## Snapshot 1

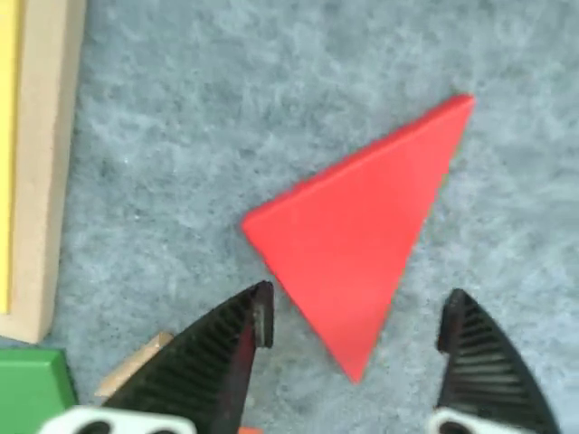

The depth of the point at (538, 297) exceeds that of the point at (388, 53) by 25 mm.
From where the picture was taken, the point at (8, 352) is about 140 mm away.
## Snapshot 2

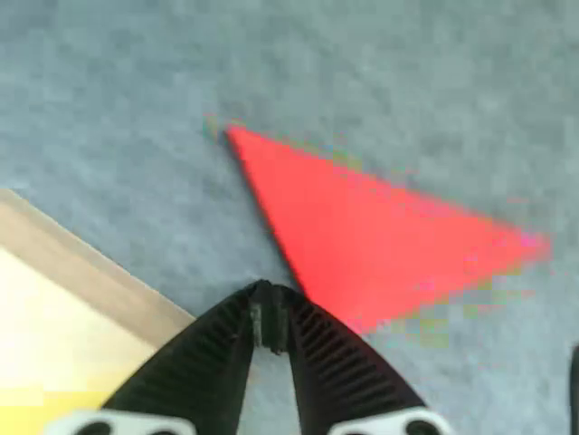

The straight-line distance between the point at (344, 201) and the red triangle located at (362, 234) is 11 mm.
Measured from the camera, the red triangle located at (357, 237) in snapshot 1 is 116 mm away.
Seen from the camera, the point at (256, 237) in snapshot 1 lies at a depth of 116 mm.
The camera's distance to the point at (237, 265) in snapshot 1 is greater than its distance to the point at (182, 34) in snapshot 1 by 25 mm.
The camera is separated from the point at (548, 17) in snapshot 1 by 99 mm.
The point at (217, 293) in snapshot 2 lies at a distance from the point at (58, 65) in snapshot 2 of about 72 mm.
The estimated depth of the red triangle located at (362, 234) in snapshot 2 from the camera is 117 mm.
